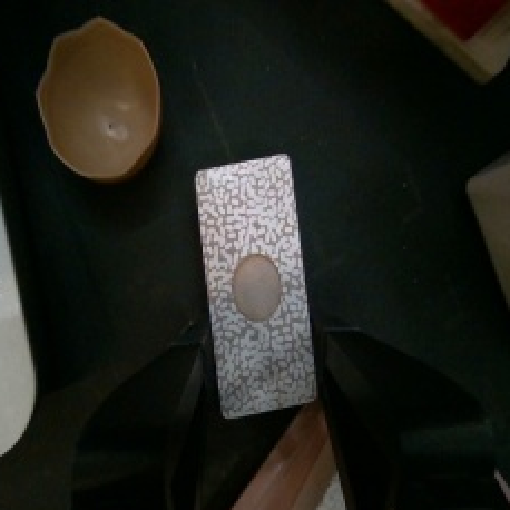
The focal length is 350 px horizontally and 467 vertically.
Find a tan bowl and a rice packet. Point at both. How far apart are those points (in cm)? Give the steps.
Tan bowl: at (99, 101), depth ≈ 13.8 cm
Rice packet: at (255, 288), depth ≈ 12.3 cm
Difference across the image ≈ 8.3 cm
Depth difference = 13.8 − 12.3 = 1.5 cm
Straight-line distance = √(difference across the image² + depth difference²) = √(8.3² + 1.5²) = 8.4 cm
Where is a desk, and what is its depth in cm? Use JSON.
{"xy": [381, 203], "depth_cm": 15.6}
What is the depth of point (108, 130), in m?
0.141
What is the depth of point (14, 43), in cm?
14.8
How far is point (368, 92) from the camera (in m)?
0.157
